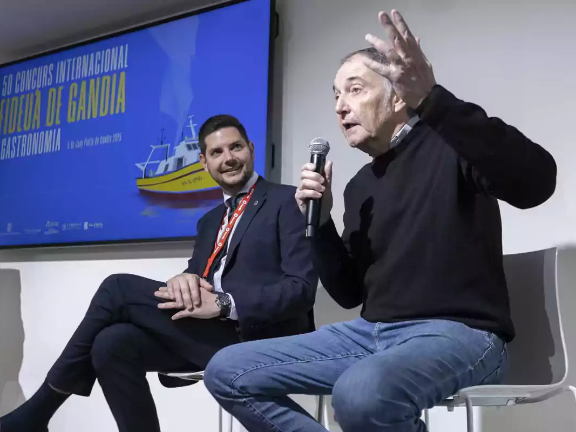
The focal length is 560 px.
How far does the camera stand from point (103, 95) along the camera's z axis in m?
2.84

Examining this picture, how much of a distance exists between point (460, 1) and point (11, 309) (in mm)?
2674

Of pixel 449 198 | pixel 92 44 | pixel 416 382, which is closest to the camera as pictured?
pixel 416 382

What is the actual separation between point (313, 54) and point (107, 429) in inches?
76.4

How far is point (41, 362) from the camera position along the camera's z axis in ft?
9.35

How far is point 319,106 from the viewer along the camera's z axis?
234 cm

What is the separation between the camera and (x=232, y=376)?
1.12 metres

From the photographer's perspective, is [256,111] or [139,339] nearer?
[139,339]

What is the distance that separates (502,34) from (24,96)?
2.52 m

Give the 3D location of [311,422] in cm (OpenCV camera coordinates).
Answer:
(5, 41, 110)

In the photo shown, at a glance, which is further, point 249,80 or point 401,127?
point 249,80

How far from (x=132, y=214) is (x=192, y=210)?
0.35 metres

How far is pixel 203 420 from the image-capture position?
2352 mm

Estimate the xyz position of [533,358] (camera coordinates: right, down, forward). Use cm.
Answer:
(58, 34, 132)

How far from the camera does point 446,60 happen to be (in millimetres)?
2087

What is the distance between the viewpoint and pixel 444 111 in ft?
3.17

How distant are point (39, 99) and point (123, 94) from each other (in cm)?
65

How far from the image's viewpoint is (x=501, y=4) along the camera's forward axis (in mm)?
2020

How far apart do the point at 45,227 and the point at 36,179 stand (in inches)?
11.5

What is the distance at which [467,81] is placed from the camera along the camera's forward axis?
2040 millimetres

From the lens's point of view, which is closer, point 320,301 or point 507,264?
point 507,264

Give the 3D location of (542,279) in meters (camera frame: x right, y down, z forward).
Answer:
(0.62, 0.16, 1.36)

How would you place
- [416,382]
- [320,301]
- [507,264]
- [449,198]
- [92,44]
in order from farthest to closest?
[92,44]
[320,301]
[507,264]
[449,198]
[416,382]
